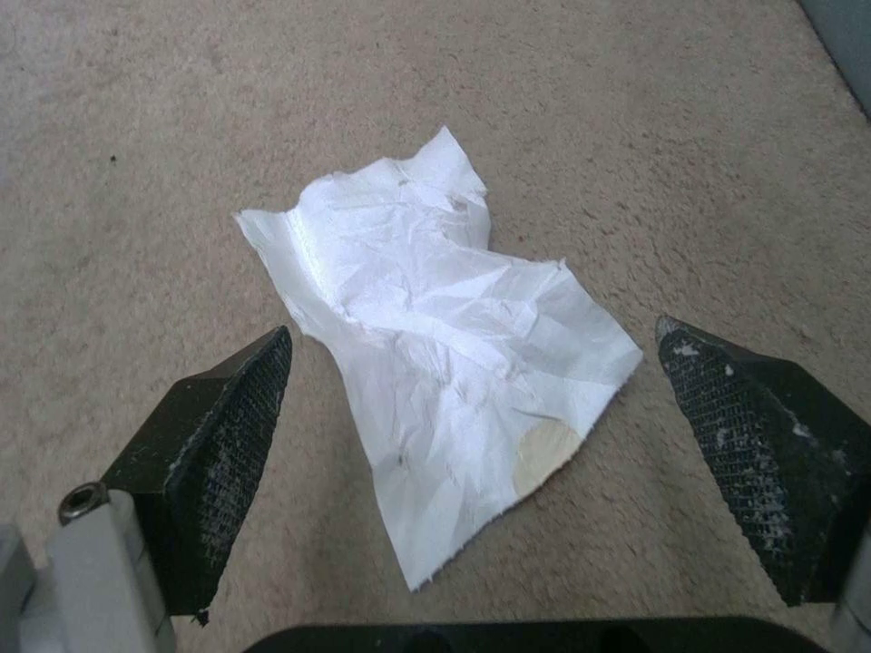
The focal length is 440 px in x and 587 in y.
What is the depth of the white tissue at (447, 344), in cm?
17.5
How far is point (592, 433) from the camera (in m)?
0.18
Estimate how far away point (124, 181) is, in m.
0.22
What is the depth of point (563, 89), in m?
0.26
